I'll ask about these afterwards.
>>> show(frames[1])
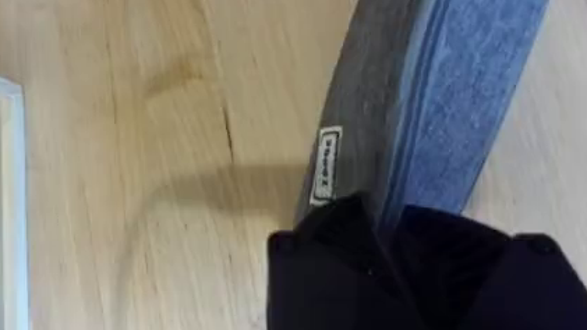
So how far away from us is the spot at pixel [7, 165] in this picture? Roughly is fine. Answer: I'd say 29 cm.
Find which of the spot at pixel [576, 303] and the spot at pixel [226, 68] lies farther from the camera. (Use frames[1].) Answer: Probably the spot at pixel [226, 68].
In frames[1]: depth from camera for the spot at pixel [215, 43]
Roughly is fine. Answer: Roughly 30 cm.
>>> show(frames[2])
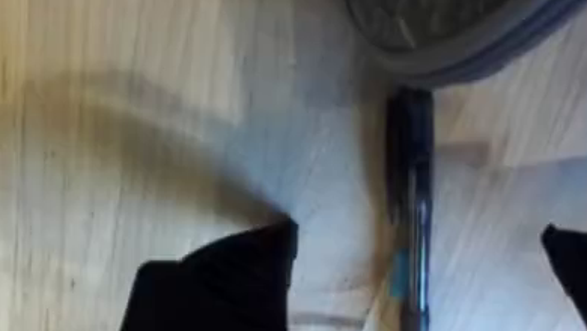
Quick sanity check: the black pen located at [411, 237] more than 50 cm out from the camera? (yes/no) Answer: no
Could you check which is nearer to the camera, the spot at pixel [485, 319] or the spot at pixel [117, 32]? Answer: The spot at pixel [117, 32] is nearer.
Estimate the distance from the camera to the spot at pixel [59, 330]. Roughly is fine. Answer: About 21 cm from the camera.
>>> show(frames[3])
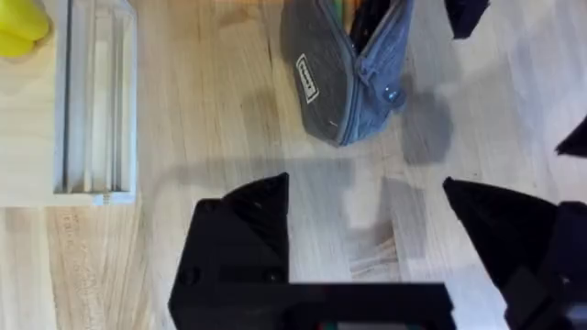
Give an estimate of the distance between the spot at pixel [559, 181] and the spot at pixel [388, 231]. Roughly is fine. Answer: Around 17 cm.
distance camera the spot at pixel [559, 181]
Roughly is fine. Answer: 32 cm or so.
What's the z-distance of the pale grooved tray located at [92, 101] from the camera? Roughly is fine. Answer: It's roughly 29 cm from the lens.
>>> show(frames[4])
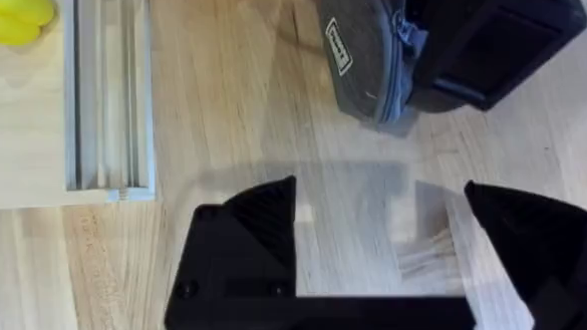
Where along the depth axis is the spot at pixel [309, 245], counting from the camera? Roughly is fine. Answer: It's 30 cm away.
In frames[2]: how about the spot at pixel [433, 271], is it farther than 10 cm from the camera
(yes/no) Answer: yes
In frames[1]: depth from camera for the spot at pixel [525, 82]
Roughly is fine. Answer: Depth: 28 cm.
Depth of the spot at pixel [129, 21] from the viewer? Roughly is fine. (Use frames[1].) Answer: 31 cm, roughly.
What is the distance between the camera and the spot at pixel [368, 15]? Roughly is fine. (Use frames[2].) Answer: Roughly 14 cm from the viewpoint.
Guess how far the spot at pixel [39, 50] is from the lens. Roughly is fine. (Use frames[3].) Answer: Its depth is about 26 cm.
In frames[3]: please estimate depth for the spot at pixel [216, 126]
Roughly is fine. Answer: It's 32 cm away.
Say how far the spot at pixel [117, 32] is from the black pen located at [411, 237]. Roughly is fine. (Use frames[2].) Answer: About 13 cm.
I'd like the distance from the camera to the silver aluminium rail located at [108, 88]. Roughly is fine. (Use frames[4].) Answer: It's roughly 30 cm from the lens.
